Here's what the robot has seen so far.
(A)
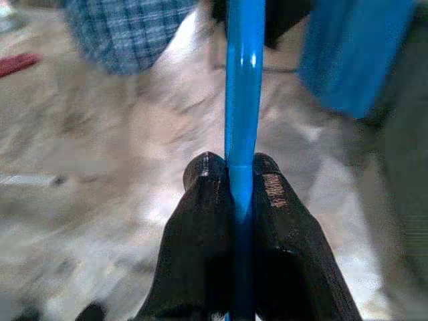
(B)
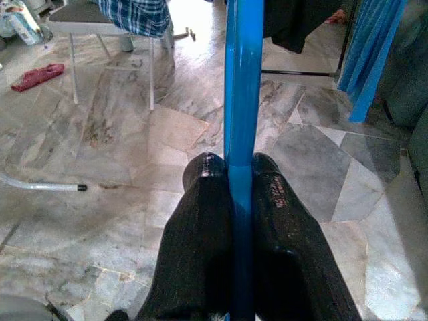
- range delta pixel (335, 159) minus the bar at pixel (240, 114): 93.6 cm.
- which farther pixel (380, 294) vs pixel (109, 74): Pixel (109, 74).
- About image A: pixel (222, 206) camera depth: 6.5 cm.
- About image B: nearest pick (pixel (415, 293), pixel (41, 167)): Pixel (415, 293).
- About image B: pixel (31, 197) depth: 96.0 cm.
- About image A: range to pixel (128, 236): 83.6 cm.
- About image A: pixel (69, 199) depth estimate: 90.6 cm.
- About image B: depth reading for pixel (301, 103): 119.9 cm.
